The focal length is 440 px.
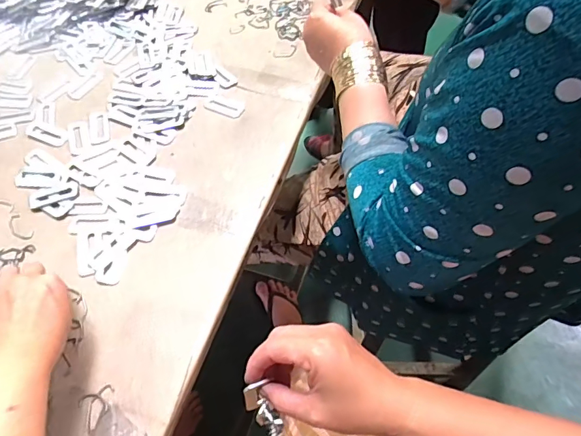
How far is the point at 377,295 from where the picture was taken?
0.61 m

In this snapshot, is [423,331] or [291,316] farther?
[291,316]

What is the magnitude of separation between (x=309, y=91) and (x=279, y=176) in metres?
0.16

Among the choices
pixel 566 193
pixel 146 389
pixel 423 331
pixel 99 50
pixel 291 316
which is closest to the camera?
pixel 566 193

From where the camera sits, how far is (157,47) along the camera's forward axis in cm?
71.6

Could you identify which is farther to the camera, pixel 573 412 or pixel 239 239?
pixel 573 412

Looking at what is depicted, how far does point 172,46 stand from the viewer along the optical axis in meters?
0.72

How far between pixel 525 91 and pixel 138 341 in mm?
416

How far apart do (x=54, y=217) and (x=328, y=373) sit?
1.346 ft

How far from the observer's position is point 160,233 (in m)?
0.53

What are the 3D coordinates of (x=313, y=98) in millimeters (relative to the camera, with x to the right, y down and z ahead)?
(33, -176, 654)

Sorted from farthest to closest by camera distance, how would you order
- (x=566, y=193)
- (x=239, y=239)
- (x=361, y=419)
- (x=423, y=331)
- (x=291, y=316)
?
(x=291, y=316) > (x=423, y=331) > (x=239, y=239) > (x=361, y=419) > (x=566, y=193)

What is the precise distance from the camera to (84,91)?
2.204 feet

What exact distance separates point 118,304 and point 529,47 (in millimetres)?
444

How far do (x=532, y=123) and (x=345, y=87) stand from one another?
0.899 feet

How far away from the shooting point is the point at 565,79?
0.783 feet

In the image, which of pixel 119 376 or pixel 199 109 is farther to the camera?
pixel 199 109

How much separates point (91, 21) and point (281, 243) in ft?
1.62

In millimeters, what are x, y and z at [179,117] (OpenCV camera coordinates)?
(-158, -143, 630)

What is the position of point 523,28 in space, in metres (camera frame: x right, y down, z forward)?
(0.129, -0.105, 0.245)

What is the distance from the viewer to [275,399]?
337 mm

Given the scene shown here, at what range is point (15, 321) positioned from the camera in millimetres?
378

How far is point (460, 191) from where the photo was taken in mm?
307
